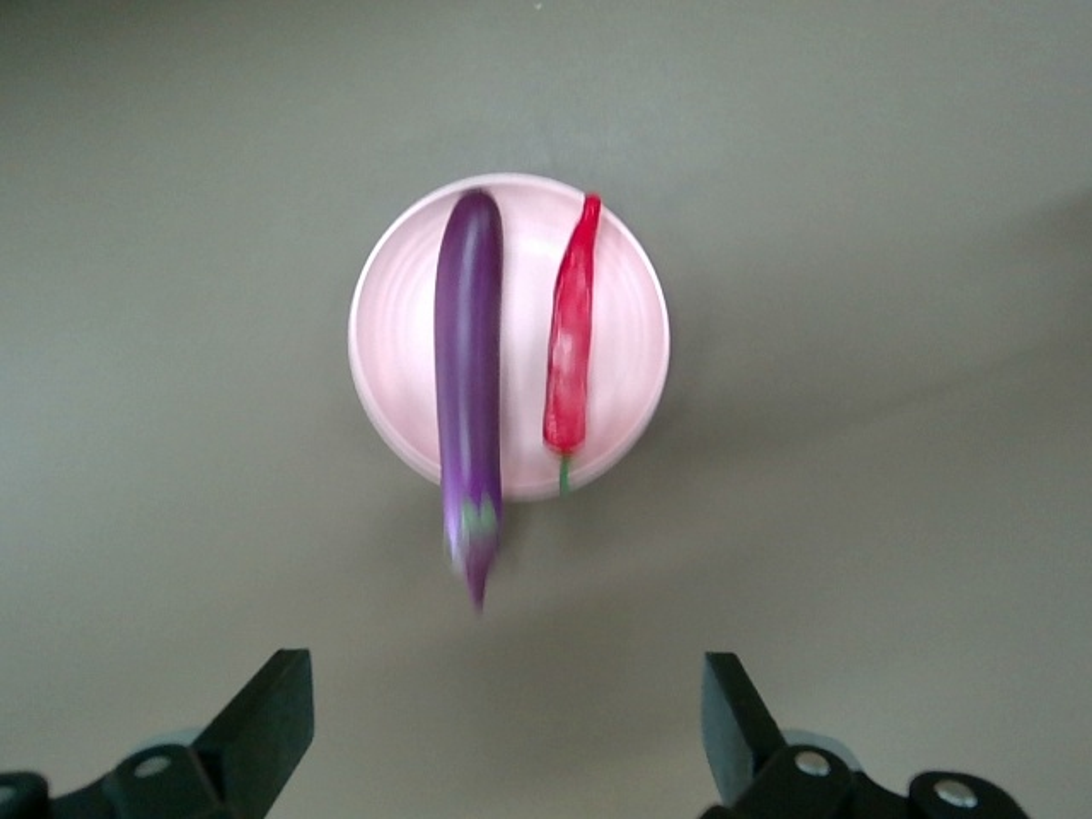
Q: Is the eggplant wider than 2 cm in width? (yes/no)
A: yes
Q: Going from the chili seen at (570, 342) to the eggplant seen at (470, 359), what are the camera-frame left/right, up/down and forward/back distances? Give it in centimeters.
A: 5.9 cm to the left; 1.1 cm down; 0.7 cm back
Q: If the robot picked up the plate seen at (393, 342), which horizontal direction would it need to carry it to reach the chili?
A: right
